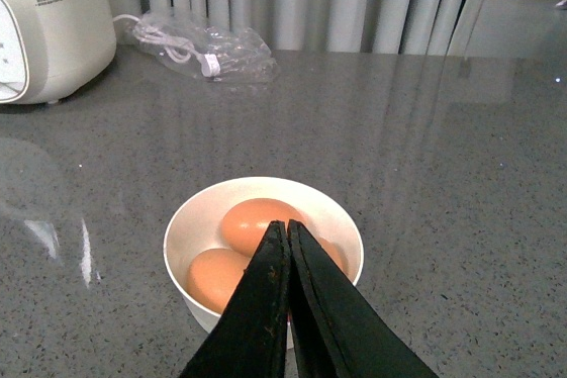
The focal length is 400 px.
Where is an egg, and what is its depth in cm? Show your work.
Position in the image: (245, 223)
Endpoints: (225, 240), (290, 205)
Size in pixels = sqrt((290 - 225)**2 + (240 - 205)**2) = 74 px
True size ~ 4.9 cm
Depth = focal length * true size / size in pixels = 400 * 4.9 / 74 = 26.5 cm
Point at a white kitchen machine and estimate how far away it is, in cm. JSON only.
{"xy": [17, 26], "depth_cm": 40.1}
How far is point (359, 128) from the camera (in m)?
0.455
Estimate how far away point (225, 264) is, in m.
0.230
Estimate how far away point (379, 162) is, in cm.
39.6
